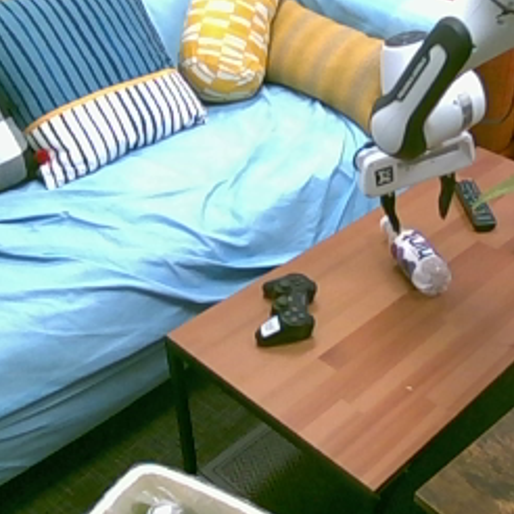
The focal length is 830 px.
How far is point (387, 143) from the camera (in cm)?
114.8
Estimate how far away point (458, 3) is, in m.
1.00
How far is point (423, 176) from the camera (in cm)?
135.2
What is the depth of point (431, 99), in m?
1.06
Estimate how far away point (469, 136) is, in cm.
133.1
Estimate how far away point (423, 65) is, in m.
1.05
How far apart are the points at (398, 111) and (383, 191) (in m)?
0.24
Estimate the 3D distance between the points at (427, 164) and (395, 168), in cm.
5.4
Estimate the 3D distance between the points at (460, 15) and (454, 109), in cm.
18.2
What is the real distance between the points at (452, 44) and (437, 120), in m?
0.16
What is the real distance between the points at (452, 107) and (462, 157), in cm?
21.7
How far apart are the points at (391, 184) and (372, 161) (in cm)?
5.9
